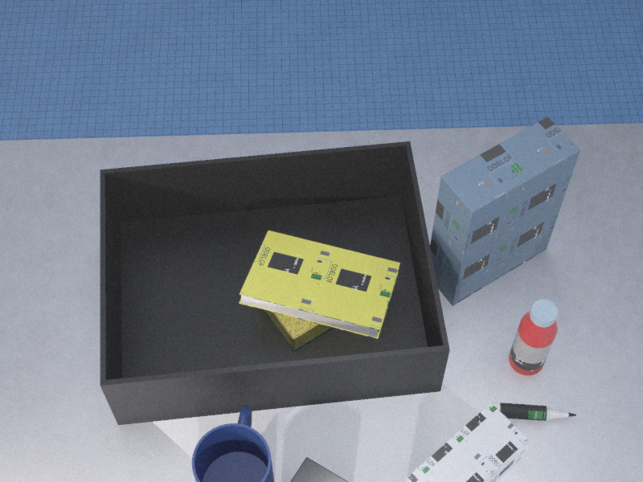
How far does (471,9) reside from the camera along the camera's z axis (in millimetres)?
2537

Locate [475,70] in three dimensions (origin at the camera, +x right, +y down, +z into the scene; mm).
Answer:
(354, -393, 2439)

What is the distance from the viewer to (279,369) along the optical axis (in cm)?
121.4

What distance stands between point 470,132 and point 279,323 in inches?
16.60

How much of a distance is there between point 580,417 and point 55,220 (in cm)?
74.2

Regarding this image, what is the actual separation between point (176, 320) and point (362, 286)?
0.249m

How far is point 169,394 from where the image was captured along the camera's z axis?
124.0cm

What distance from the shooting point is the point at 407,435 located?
4.239ft

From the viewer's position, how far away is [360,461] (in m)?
1.275

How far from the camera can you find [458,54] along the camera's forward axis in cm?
246.4

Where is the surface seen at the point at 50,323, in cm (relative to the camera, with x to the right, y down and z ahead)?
(-35.1, 10.7, 137.4)

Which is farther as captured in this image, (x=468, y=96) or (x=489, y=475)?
(x=468, y=96)

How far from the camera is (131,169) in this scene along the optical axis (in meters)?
1.353

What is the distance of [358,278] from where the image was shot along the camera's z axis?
52.43 inches

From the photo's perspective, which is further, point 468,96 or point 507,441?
point 468,96

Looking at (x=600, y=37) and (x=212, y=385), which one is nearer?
(x=212, y=385)

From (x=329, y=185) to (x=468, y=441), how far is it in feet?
1.323
